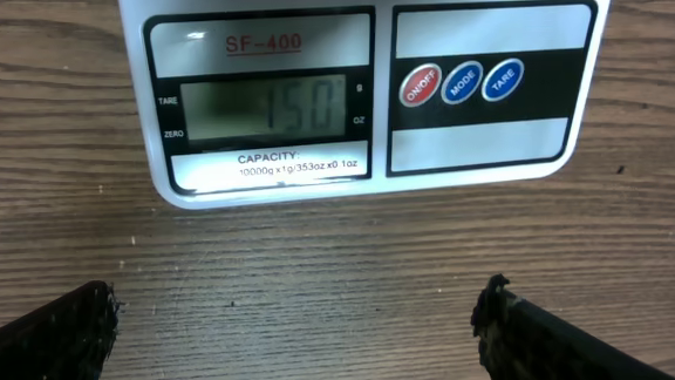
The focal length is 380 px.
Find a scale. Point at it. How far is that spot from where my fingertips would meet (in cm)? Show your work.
Where the fingertips would meet: pixel (297, 305), depth ≈ 9.5 cm
Scale: pixel (345, 75), depth ≈ 12.1 cm
Forward = object depth - fingertip depth = 12.1 - 9.5 = 2.6 cm
Right of the fingertips ≈ 1.5 cm
Down from the fingertips ≈ -6.4 cm
Distance = √(forward² + right² + down²) = √(2.6² + 1.5² + (-6.4)²) = 7.1 cm
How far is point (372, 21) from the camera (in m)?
0.117
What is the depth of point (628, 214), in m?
0.168
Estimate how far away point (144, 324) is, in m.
0.155
